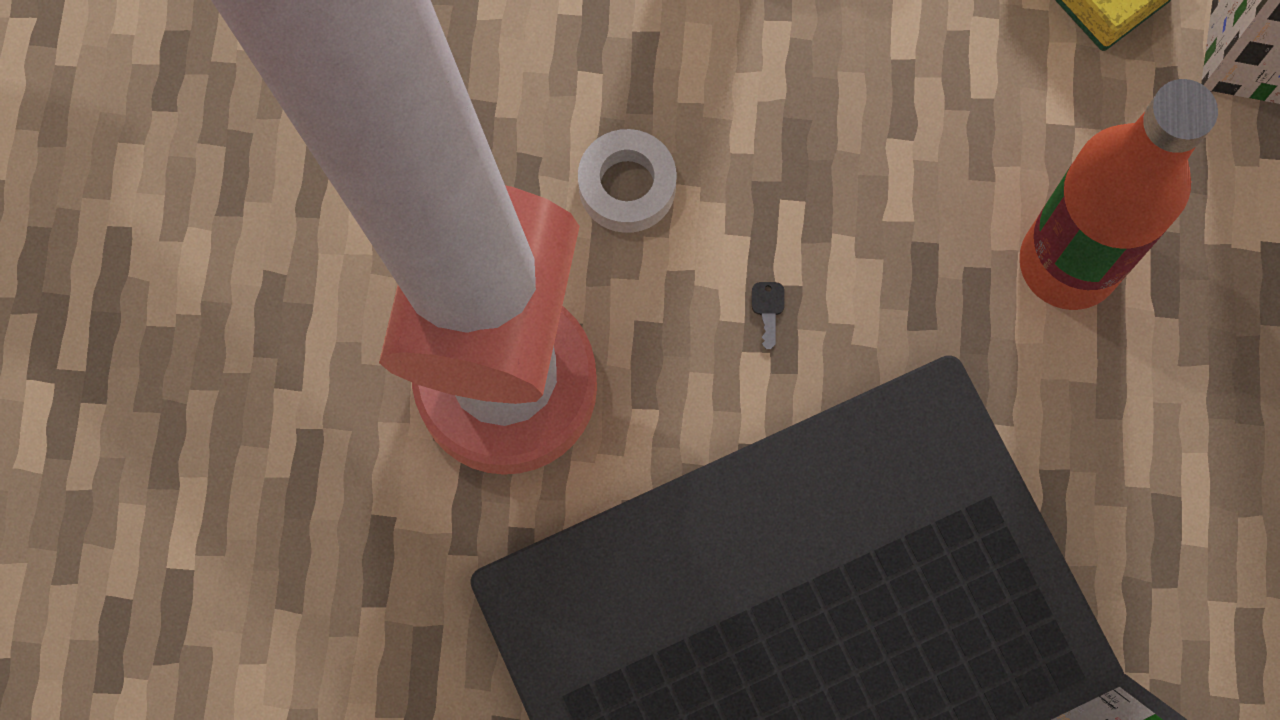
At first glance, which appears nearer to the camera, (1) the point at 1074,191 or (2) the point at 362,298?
(1) the point at 1074,191

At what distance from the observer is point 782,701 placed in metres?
0.989

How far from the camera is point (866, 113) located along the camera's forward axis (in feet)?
3.572

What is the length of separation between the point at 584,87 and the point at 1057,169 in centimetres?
28.6

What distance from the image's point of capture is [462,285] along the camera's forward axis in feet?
2.489

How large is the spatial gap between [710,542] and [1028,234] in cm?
25.6

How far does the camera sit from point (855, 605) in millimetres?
1002

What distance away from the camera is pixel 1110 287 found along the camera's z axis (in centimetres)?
102.4

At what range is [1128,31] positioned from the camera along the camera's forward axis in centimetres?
109.7

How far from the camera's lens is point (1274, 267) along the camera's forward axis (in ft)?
3.493

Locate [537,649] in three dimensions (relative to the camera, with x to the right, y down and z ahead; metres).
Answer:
(-0.056, 0.159, 0.996)

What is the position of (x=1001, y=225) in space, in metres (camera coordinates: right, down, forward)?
(0.213, -0.079, 1.071)

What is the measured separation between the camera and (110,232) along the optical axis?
1.069 m

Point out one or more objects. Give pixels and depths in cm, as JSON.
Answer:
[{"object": "key", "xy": [768, 308], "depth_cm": 105.5}]

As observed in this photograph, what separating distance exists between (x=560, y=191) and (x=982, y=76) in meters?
0.264

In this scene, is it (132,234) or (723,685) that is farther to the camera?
(132,234)

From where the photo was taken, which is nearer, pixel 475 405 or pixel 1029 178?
pixel 475 405

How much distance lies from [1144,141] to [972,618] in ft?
0.943
